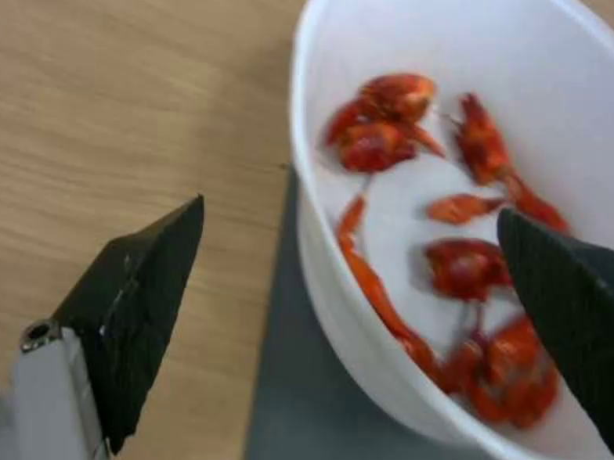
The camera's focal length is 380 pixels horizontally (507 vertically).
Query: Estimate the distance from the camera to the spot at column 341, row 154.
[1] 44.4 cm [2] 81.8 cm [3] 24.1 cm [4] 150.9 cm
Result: 3
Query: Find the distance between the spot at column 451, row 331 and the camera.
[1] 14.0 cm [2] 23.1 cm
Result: 2
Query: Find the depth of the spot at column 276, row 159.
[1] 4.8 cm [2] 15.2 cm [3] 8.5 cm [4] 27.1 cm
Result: 4
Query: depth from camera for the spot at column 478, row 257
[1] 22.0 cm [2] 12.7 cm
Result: 1
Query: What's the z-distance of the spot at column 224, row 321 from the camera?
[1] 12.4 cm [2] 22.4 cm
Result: 2
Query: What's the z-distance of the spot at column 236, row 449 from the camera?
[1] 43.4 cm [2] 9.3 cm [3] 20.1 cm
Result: 3
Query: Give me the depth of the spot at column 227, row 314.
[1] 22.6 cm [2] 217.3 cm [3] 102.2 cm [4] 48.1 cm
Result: 1
